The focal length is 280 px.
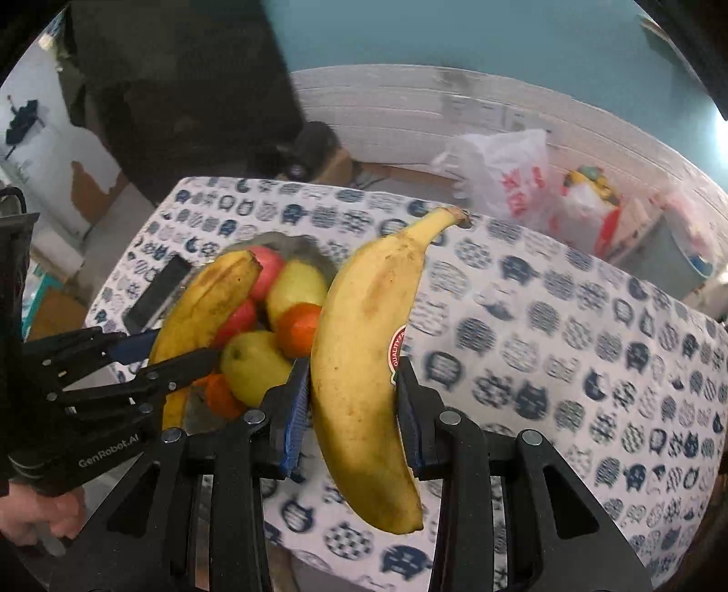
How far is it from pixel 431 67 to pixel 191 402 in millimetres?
850

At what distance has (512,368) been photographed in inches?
8.92

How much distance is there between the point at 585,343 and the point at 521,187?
19.26 inches

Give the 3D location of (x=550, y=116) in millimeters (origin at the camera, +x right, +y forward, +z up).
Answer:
(497, 464, 447)

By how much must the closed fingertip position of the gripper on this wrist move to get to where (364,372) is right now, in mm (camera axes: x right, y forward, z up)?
(3, -30, 8)

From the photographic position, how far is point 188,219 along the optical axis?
1.507ft

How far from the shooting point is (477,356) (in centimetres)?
23.8

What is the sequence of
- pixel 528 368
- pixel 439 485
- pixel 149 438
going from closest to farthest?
pixel 149 438, pixel 439 485, pixel 528 368

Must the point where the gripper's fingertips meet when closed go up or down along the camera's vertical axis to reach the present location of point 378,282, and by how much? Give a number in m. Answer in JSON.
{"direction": "up", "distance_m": 0.041}

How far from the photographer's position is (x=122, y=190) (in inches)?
68.55

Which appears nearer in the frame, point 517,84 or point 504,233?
point 504,233

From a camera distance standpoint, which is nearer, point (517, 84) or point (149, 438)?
point (149, 438)

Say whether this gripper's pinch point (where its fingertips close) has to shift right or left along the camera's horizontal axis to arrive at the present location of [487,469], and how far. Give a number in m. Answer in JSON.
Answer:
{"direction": "right", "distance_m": 0.032}

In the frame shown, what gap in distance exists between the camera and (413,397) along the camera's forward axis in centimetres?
8.9

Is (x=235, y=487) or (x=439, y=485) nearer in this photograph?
(x=235, y=487)

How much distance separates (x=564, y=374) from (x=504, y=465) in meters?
0.229

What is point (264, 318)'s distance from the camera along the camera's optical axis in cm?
26.7

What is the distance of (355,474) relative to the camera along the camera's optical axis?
90mm

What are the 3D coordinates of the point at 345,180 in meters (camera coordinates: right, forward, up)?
(-0.024, 0.928, 0.401)

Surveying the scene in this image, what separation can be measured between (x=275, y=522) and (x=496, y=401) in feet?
0.748

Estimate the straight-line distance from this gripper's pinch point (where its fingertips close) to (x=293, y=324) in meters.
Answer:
0.090

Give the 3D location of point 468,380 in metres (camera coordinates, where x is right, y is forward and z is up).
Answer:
(0.105, 0.230, -0.077)

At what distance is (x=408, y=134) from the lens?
75.2cm

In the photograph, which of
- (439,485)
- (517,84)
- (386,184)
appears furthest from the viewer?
(386,184)

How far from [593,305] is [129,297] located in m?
0.692

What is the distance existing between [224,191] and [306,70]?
0.577 m

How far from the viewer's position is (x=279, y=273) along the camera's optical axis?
0.263m
